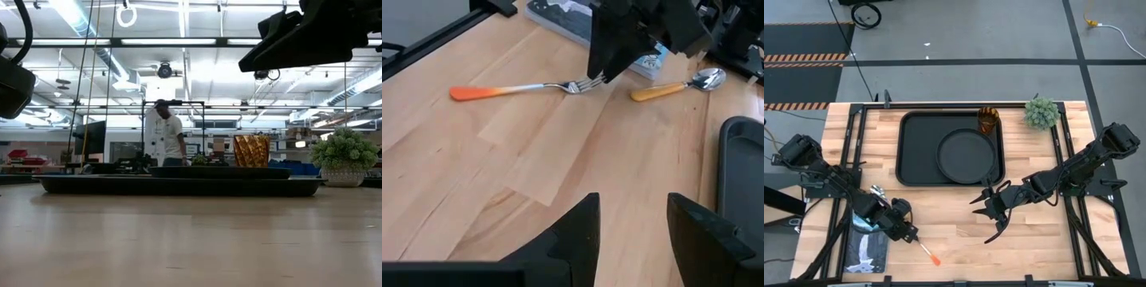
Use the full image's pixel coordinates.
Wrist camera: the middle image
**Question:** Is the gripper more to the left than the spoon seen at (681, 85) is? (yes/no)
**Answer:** Yes.

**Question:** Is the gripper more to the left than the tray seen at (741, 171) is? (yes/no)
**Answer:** Yes.

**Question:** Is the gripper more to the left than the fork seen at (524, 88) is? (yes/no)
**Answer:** No.

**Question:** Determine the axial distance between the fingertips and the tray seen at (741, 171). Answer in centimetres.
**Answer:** Roughly 22.7 cm.

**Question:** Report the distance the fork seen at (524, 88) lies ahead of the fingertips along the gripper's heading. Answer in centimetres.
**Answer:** Estimated 22.0 cm.

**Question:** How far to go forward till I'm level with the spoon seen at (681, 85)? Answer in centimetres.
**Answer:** 32.5 cm forward.

